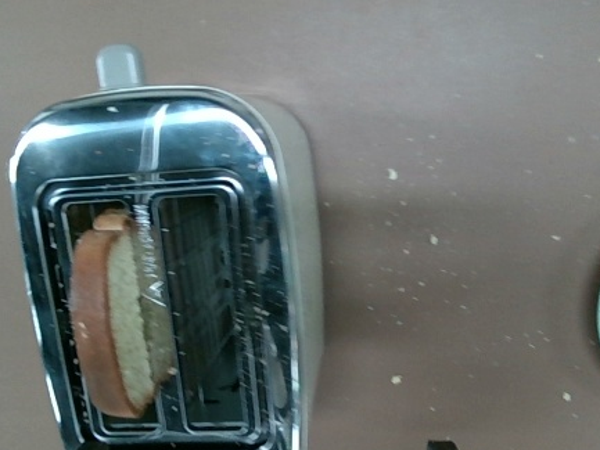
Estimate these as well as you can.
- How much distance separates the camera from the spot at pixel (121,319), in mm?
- Its depth is about 264 millimeters.
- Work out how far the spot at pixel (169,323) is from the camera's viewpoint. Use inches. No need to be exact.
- 12 inches or so.
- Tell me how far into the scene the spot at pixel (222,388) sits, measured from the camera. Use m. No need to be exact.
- Roughly 0.31 meters from the viewpoint.
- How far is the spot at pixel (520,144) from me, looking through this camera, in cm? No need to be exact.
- Its depth is about 43 centimeters.
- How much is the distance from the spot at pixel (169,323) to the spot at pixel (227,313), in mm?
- approx 34 millimeters
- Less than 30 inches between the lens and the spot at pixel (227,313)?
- Yes.
